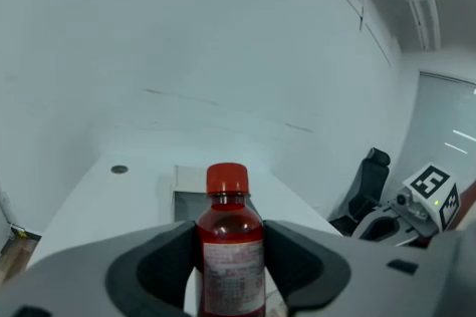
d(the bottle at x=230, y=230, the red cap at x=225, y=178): 3.2 centimetres
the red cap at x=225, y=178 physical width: 1.9 centimetres
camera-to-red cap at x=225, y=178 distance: 9.5 centimetres
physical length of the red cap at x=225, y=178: 2.6 centimetres
